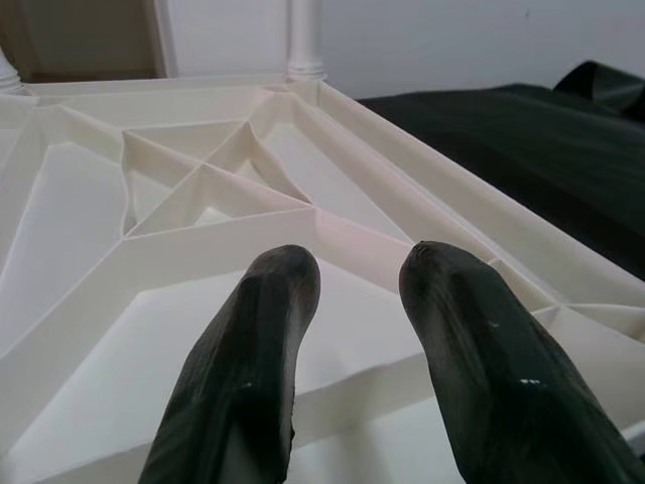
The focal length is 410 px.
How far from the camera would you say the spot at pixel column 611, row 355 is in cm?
15.4
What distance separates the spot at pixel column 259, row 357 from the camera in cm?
6.1
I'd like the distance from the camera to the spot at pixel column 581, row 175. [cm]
34.0
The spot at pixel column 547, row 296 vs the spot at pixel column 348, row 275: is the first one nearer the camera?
Yes.
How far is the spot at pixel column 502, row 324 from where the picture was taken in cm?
6.3
